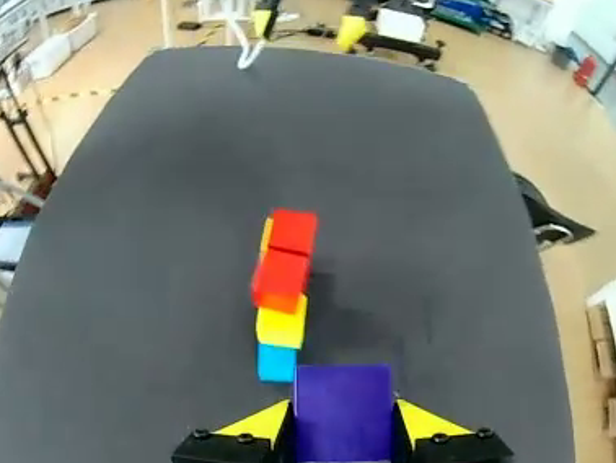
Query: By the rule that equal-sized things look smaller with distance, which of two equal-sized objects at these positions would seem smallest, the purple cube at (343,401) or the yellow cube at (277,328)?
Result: the yellow cube
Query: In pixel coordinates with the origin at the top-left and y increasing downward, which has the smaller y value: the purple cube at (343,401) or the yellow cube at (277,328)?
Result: the yellow cube
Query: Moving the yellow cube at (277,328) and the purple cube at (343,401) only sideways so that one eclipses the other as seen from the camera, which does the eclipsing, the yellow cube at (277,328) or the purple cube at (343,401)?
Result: the purple cube
